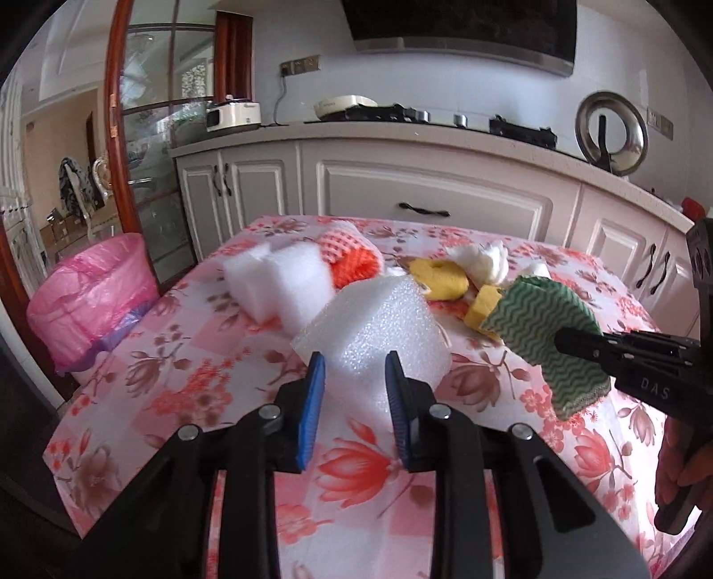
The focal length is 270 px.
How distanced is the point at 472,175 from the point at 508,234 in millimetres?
163

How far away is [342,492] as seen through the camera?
0.144m

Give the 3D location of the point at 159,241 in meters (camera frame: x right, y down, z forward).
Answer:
(-1.071, -0.280, 1.200)

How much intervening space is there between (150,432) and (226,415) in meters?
0.077

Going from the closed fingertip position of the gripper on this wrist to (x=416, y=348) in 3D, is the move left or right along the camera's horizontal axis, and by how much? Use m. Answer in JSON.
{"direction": "right", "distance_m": 0.032}

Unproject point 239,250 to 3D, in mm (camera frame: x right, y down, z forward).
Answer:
(-199, -72, 435)

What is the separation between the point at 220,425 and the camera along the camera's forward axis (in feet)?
0.589

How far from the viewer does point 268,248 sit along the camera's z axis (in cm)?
32.8

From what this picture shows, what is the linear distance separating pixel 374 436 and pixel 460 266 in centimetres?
22.5

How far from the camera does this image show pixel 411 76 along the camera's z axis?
0.893 meters

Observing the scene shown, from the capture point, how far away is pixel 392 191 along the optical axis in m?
0.657

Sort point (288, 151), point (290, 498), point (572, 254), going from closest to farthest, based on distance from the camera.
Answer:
1. point (290, 498)
2. point (572, 254)
3. point (288, 151)

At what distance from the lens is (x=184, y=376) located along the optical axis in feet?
0.706

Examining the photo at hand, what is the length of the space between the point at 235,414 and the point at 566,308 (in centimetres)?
25.9

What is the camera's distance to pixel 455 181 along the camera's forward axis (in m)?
0.574

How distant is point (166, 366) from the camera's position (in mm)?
222

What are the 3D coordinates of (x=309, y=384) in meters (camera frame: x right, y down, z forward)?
(-0.017, 0.033, 0.094)

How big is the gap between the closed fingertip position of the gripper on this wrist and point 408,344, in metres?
0.029

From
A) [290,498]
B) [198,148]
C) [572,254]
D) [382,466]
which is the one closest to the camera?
[290,498]

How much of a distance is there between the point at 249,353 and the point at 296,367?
0.167ft

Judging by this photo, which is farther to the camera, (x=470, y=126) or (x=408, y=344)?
(x=470, y=126)

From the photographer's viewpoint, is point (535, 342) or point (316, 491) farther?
point (535, 342)

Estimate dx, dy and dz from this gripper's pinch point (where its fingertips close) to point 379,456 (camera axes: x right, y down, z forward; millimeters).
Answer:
(16, 79, 36)

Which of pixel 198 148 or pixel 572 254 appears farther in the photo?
pixel 198 148

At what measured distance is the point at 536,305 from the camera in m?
0.163

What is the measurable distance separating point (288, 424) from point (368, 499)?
0.117 meters

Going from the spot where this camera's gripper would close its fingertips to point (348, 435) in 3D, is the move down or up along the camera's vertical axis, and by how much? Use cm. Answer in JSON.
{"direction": "down", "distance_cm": 6.9}
